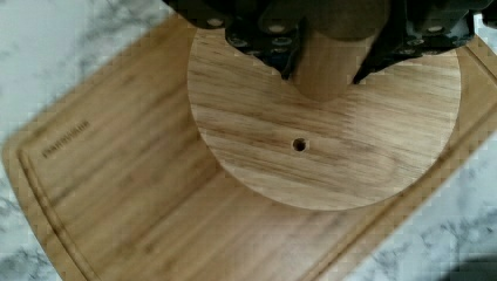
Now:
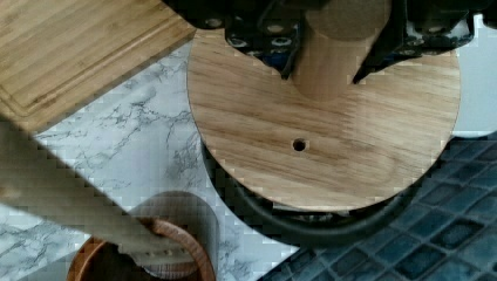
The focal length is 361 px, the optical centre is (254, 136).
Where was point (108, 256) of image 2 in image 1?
out of view
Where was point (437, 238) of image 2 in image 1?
out of view
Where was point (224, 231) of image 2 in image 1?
out of view
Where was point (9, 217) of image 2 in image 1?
out of view
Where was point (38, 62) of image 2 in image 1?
out of view
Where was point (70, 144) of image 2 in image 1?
out of view
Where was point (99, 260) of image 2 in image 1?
out of view
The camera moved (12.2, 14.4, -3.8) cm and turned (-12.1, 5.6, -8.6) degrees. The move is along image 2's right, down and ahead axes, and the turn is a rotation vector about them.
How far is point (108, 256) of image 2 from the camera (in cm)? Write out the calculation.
Same point in image 1: out of view, so can't triangulate
Depth by eye ≈ 27.2 cm
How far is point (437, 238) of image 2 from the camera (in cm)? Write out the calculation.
Same point in image 1: out of view, so can't triangulate
Depth by eye ≈ 26.7 cm
